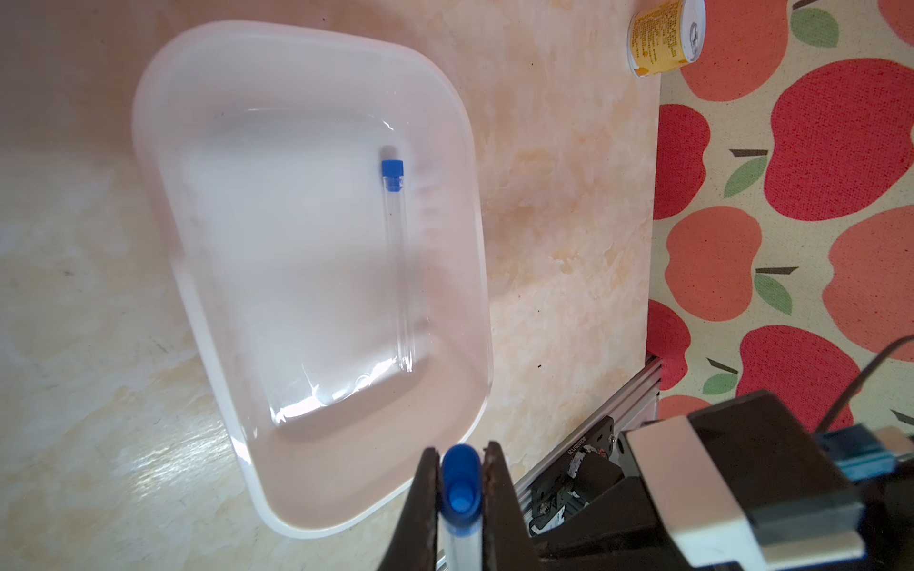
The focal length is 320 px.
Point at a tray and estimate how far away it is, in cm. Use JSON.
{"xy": [305, 60], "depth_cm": 15.4}
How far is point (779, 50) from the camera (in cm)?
44.6
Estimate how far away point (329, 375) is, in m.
0.233
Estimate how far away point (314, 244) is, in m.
0.215
